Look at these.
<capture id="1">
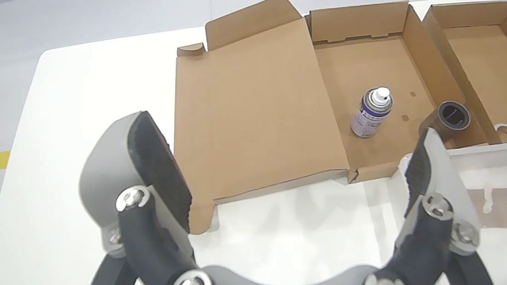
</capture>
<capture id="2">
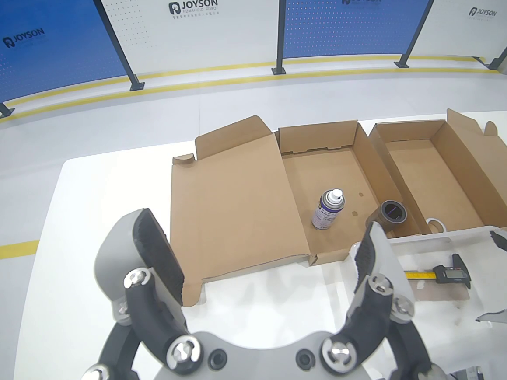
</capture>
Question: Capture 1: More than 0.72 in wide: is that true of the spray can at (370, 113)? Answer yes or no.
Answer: Yes

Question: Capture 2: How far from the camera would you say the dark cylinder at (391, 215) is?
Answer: Around 16.2 in

